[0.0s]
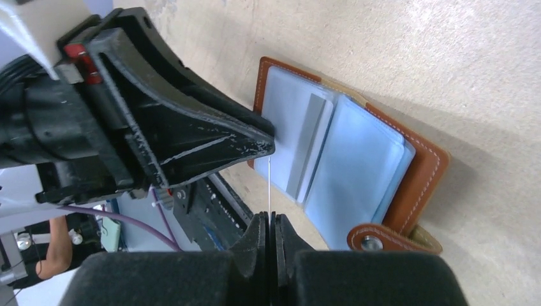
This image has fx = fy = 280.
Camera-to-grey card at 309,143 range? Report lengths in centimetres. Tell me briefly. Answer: 19.5 centimeters, roughly.
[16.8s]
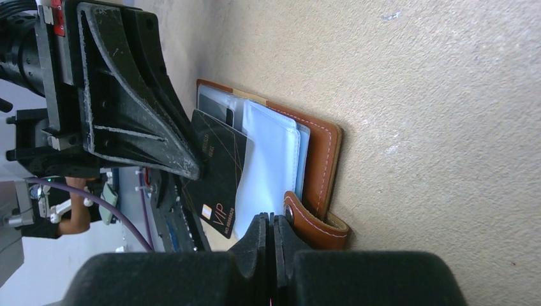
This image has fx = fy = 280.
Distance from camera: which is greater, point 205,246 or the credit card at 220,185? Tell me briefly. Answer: Point 205,246 lies farther out.
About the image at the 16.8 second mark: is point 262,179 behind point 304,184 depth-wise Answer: Yes
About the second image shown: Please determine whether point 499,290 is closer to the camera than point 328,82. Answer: Yes
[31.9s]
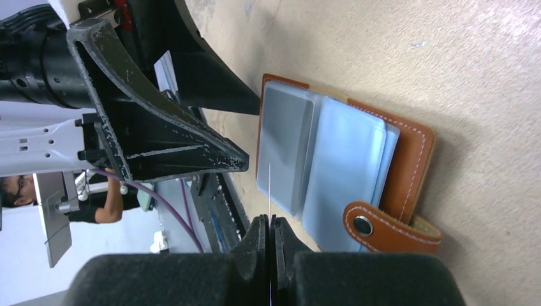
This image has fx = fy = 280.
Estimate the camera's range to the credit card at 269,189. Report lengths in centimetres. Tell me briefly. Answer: About 23.4 centimeters.
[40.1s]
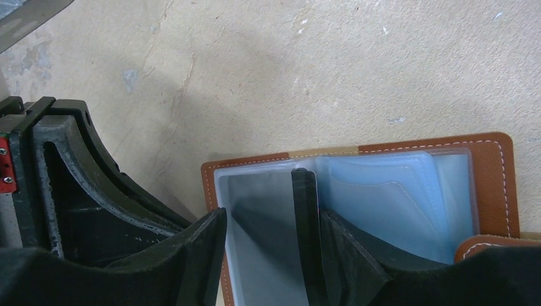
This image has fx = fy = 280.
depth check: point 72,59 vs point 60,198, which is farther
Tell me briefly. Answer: It's point 72,59.
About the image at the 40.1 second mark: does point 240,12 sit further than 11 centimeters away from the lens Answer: Yes
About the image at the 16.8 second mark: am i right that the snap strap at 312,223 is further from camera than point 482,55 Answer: Yes
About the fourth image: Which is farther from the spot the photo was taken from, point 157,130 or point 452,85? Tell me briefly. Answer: Point 157,130, by depth.
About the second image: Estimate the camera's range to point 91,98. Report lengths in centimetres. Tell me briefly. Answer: About 18.0 centimeters.
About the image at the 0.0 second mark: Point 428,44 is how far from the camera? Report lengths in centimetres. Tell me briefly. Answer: I'd say 13.8 centimeters.
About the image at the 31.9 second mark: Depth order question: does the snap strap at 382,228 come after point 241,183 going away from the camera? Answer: No
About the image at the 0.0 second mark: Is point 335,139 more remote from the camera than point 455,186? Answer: Yes
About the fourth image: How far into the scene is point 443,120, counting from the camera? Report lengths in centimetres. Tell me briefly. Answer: I'd estimate 12.9 centimeters.
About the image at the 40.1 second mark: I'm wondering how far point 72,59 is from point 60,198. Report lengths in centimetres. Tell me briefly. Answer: Roughly 17.8 centimeters in a straight line.
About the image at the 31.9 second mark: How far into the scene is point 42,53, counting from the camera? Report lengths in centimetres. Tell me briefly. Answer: Around 17.5 centimeters.
